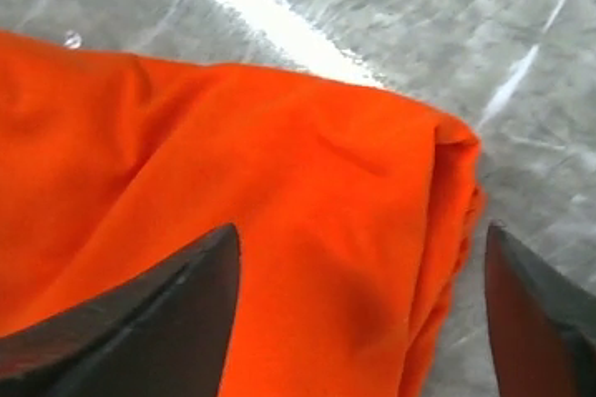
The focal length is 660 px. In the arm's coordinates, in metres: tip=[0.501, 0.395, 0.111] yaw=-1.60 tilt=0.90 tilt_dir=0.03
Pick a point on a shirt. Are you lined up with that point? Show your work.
Shirt: at (171, 185)
Going straight down, the gripper lands at: (380, 226)
Error right in the picture ≈ -0.072 m
Error up in the picture ≈ 0.013 m
Picture right, in the arm's axes = (cos(yaw), sin(yaw)) = (cos(-1.60), sin(-1.60)) = (-0.029, -1.000)
Picture up, in the arm's axes = (-sin(yaw), cos(yaw)) = (1.000, -0.029)
Move = error right × picture right + error up × picture up = -0.072 × (-0.029, -1.000) + 0.013 × (1.000, -0.029) = (0.015, 0.072) m
Goal = tip + move = (0.501, 0.395) + (0.015, 0.072) = (0.516, 0.467) m
Length of the move = √(0.015² + 0.072²) = 0.074 m
Lined up (within 0.02 m)? 0.074 ≥ 0.02, so no
